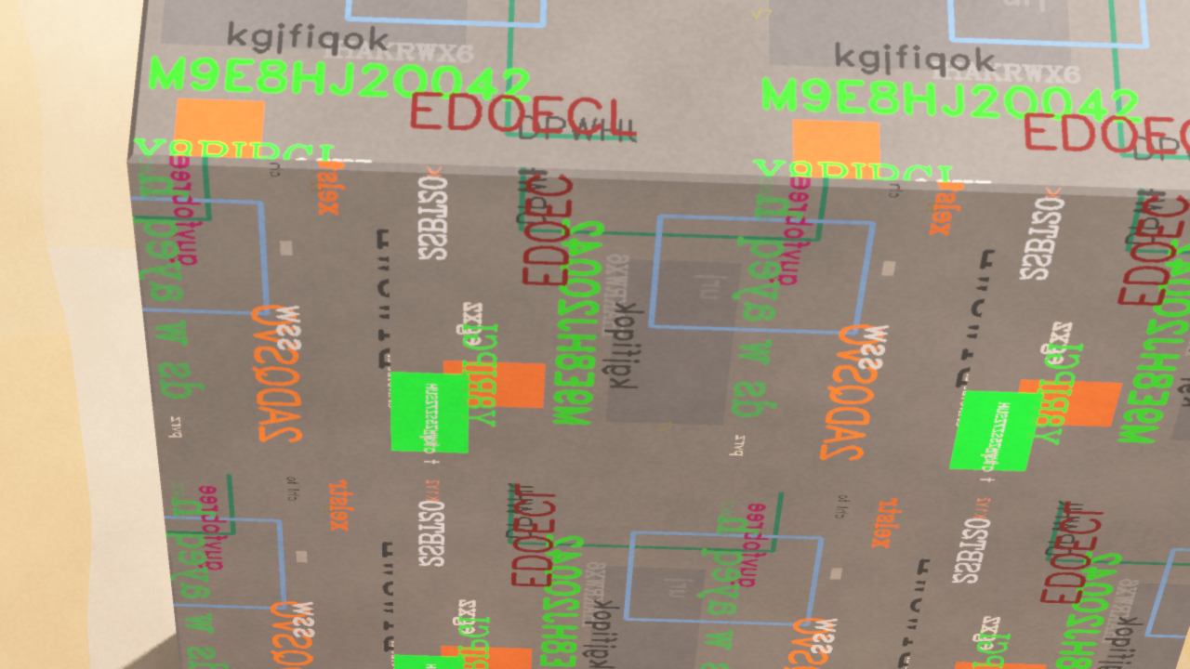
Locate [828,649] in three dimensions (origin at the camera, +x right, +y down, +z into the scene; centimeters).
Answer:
(3.5, 4.7, 59.1)

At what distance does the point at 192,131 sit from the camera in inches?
19.44

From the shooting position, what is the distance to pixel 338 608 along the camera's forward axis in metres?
0.58

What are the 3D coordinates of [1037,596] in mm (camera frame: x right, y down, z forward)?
(65, 38, 577)

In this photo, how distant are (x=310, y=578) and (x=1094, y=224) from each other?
0.14 metres

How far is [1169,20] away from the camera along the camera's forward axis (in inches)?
20.06

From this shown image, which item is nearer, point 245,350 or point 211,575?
point 245,350

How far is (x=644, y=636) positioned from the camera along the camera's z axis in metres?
0.59

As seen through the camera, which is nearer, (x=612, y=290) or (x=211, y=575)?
(x=612, y=290)

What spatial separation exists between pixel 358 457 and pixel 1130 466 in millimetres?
108

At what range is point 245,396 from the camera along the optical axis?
21.10 inches

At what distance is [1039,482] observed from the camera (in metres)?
0.55

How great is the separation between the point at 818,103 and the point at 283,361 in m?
0.08

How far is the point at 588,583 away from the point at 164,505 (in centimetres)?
6.4

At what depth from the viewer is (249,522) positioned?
0.56 m

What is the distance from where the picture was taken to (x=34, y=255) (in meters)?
0.75

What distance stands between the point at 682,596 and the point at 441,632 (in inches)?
1.49

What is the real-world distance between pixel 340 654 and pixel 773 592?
2.68 inches

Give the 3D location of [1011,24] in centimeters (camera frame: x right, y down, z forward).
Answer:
(5.4, -4.0, 50.8)

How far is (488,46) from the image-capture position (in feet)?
1.65
